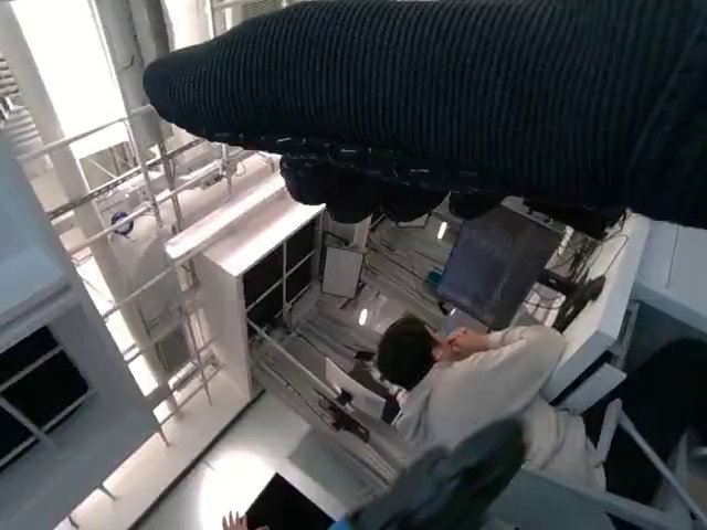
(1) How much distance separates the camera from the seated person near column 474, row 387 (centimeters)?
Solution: 115.6
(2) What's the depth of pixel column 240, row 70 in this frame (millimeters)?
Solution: 77
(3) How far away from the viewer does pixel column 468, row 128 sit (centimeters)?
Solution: 6.4
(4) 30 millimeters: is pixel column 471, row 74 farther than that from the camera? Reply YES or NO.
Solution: YES
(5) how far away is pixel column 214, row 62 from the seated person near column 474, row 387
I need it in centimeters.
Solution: 118.4
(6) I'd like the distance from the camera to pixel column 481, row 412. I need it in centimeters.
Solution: 113.2
